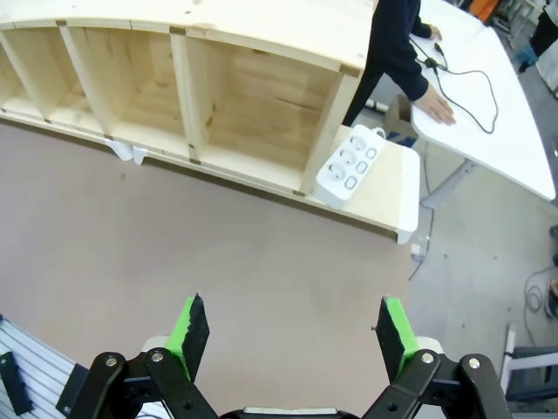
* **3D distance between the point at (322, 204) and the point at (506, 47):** 187.9 in
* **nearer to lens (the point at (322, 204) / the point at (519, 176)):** The point at (322, 204)
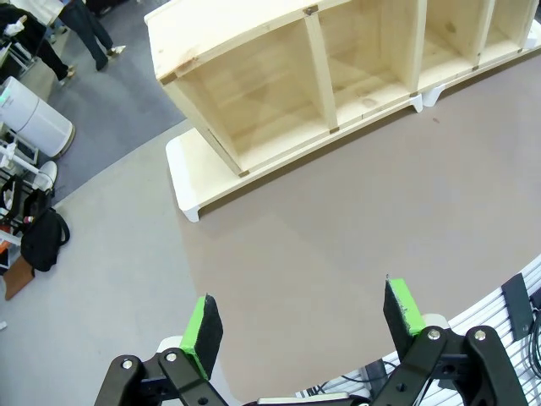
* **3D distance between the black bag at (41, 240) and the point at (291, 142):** 84.0 in
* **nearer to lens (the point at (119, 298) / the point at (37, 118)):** The point at (119, 298)
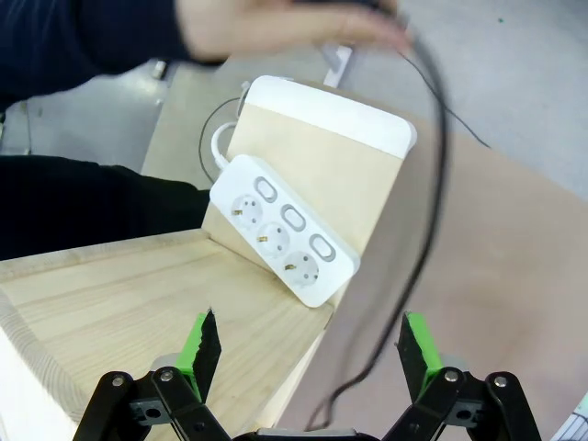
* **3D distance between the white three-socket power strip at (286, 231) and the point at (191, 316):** 5.6 in
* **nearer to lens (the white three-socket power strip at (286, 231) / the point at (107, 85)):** The white three-socket power strip at (286, 231)
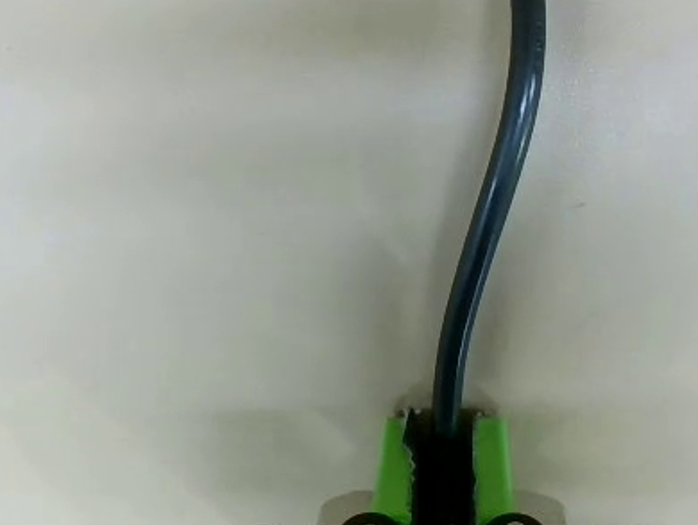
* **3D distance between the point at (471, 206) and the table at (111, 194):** 3.4 in
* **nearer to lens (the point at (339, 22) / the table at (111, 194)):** The point at (339, 22)
